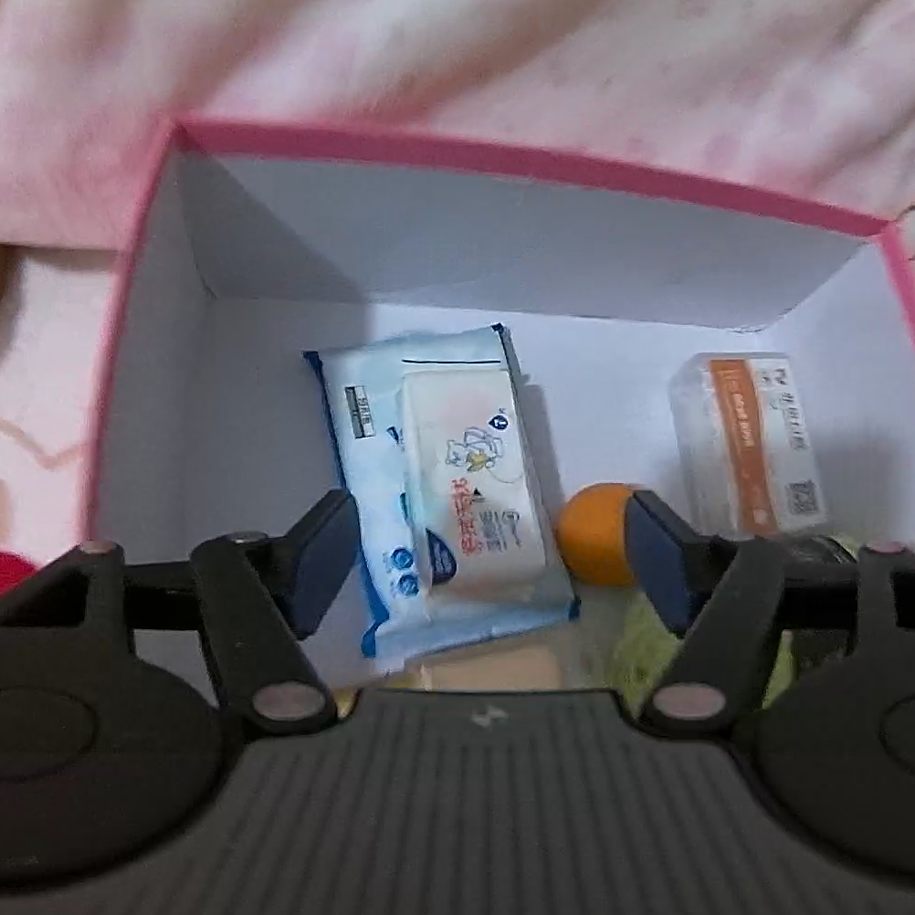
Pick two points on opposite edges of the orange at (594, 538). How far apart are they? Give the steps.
Actual span ≈ 3.9 cm
Edge pixels: (594, 484), (594, 585)
Span in pixels = 585 - 484 = 101 px
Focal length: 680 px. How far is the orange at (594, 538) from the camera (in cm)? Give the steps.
Distance = focal length × actual span / span in pixels = 680 × 3.9 / 101 = 26.3 cm
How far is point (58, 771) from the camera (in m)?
0.045
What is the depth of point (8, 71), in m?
0.167
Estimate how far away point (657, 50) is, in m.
0.231
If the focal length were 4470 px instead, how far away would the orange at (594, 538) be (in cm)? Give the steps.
Distance = focal length × actual span / span in pixels = 4470 × 3.9 / 101 = 172.6 cm
